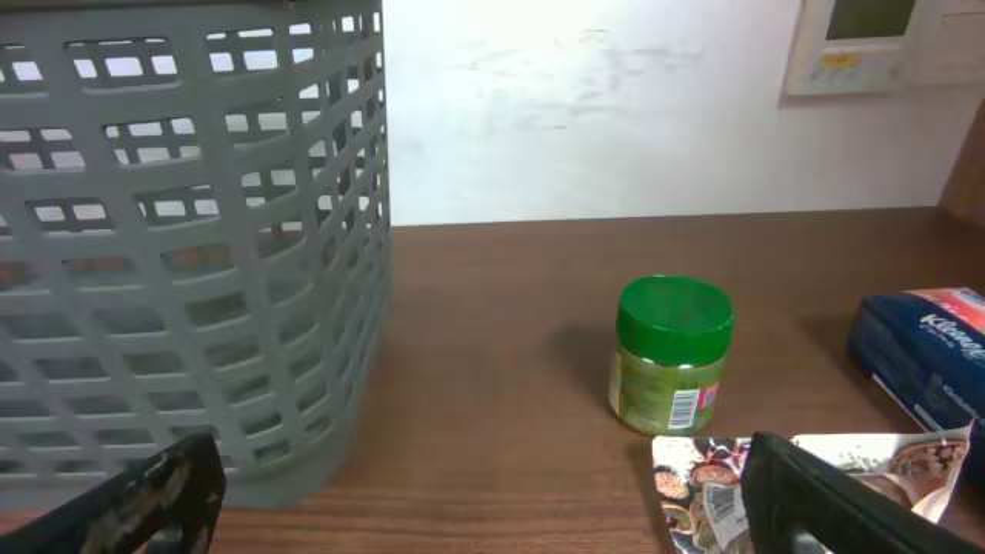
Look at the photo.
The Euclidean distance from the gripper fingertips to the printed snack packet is 9.3 in.
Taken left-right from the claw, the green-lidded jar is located 4.1 in right.
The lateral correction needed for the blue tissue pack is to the right.
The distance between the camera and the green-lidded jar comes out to 11.1 in.
